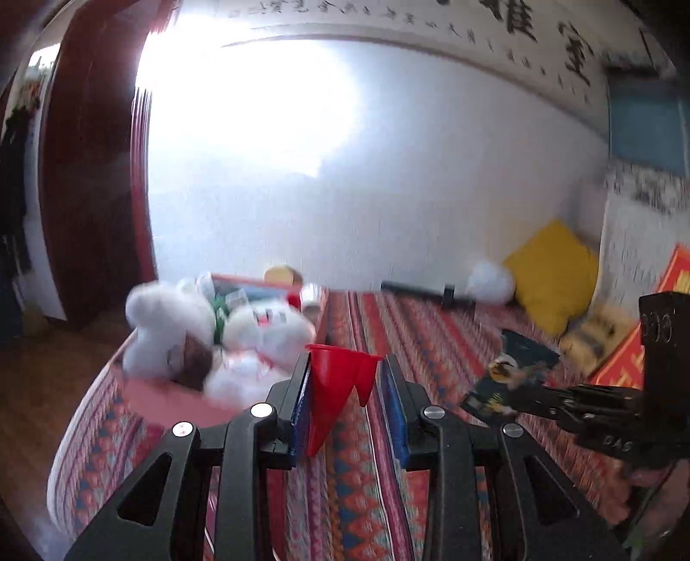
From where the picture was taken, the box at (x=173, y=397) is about 27.2 cm away.
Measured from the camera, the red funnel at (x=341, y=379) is 10.1 cm away.
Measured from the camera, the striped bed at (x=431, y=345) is 59.6 cm away.
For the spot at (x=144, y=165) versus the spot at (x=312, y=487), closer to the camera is the spot at (x=312, y=487).
